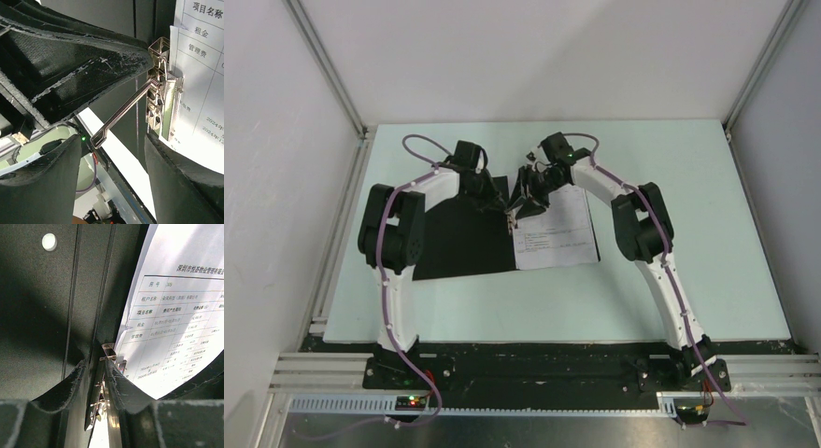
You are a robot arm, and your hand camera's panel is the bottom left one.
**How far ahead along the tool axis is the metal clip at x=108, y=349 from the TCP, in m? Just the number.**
0.01

